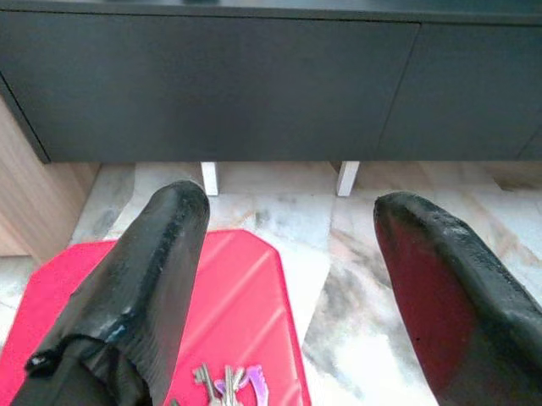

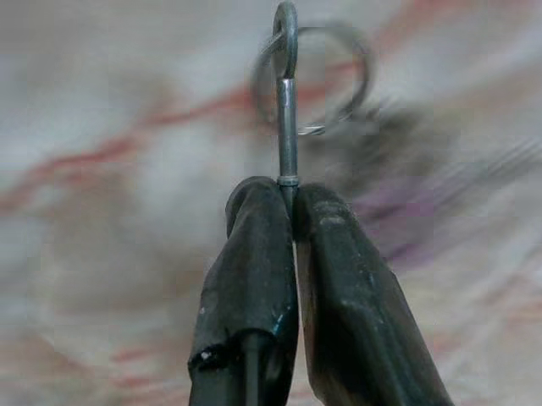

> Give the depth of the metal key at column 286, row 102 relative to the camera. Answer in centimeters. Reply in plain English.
From the viewpoint of this photo, the metal key at column 286, row 102 is 10.1 cm away.
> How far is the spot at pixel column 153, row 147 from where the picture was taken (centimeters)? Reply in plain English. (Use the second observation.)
The camera sees the spot at pixel column 153, row 147 at a depth of 11.7 cm.
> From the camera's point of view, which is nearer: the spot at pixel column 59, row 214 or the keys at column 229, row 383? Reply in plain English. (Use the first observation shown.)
Of the spot at pixel column 59, row 214 and the keys at column 229, row 383, nearest the camera position is the keys at column 229, row 383.
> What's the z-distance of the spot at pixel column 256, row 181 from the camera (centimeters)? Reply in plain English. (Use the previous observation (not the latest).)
Seen from the camera, the spot at pixel column 256, row 181 lies at a depth of 108.2 cm.
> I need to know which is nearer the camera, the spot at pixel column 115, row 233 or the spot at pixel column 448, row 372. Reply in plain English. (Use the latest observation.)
Between the spot at pixel column 448, row 372 and the spot at pixel column 115, row 233, the nearer to the camera turns out to be the spot at pixel column 115, row 233.
